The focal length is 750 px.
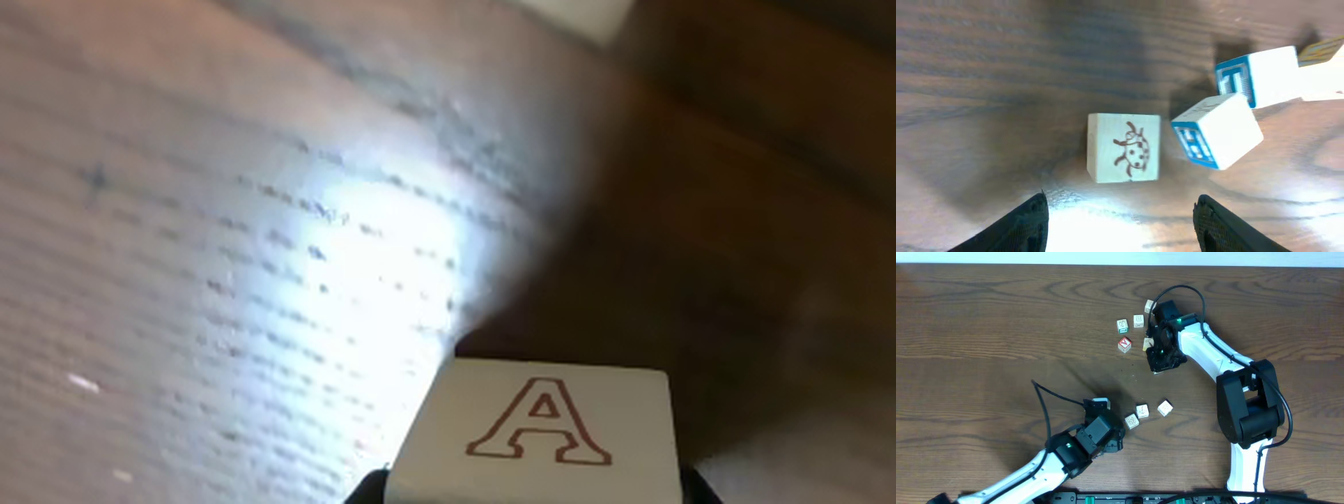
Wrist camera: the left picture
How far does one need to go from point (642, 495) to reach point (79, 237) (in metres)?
0.088

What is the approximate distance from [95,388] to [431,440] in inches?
2.62

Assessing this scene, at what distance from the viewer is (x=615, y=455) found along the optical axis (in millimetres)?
81

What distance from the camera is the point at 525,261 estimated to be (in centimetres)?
9.7

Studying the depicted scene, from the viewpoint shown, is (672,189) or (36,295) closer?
(672,189)

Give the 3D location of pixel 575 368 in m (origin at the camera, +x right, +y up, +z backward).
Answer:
(0.017, -0.016, -0.099)

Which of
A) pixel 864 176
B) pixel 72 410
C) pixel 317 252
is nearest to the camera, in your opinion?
pixel 864 176

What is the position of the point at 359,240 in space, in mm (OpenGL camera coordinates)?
(-12, 1, -102)

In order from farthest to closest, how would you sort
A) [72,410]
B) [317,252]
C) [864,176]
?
1. [72,410]
2. [317,252]
3. [864,176]

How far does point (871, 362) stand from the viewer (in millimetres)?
89

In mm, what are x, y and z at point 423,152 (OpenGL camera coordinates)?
(-3, 12, -95)

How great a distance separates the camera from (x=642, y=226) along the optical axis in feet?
0.298

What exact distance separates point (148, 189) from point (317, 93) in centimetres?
3.0

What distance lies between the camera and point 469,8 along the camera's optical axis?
0.087 m

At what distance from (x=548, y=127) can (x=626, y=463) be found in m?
0.040

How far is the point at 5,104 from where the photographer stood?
0.109 m

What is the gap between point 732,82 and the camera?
0.082 metres

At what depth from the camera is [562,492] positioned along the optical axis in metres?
0.076

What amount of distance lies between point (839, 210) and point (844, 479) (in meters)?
0.039

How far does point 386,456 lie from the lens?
11.4cm

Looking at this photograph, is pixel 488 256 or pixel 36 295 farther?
pixel 36 295

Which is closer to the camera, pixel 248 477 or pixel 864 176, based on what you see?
pixel 864 176

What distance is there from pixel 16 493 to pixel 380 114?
100 millimetres
